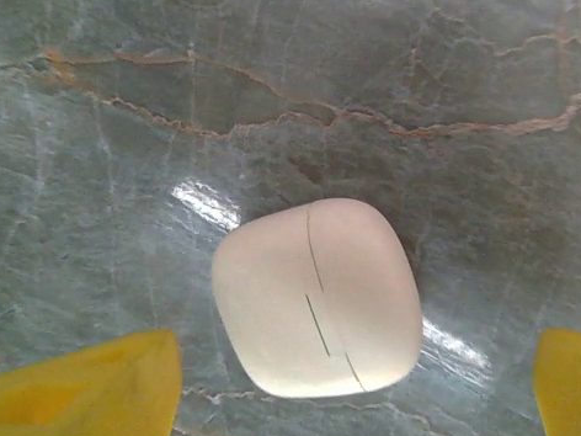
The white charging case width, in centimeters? I'd put it at 4.5 cm.
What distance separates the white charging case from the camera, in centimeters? Somewhere near 10.1 cm.
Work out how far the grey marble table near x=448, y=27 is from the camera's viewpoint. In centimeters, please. 10.5 cm or so.
